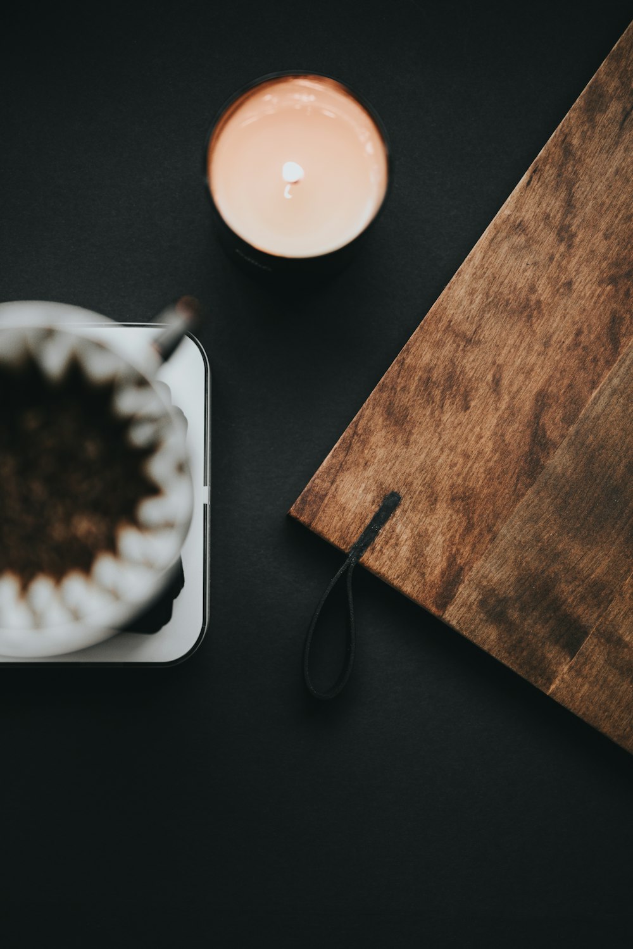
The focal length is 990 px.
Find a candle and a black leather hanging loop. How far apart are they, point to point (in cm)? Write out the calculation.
Candle: at (296, 169), depth ≈ 38.0 cm
Black leather hanging loop: at (332, 584), depth ≈ 41.0 cm
Gap across the image ≈ 16.3 cm
Depth gap = 41.0 - 38.0 = 3.0 cm
Total distance = √(gap across the image² + depth gap²) = √(16.3² + 3.0²) = 16.6 cm
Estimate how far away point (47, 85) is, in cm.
42.8
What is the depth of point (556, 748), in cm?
42.7
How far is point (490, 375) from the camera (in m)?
0.411
